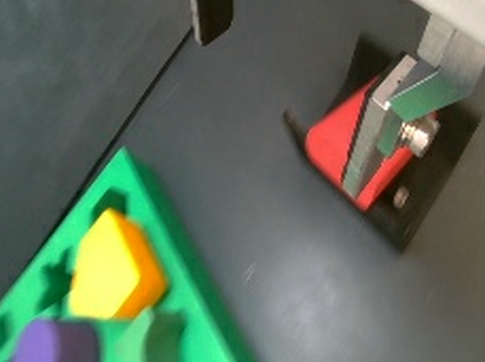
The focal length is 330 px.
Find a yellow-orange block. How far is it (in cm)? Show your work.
Pixel: (119, 274)
Opposite edges: (77, 264), (157, 264)
Size in the image = 157 - 77 = 80 px
Actual size: about 6.6 cm
Distance = focal length * actual size / size in the image = 330 * 6.6 / 80 = 27.2 cm
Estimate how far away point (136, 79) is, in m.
0.430
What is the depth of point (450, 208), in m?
0.289
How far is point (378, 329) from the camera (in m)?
0.282
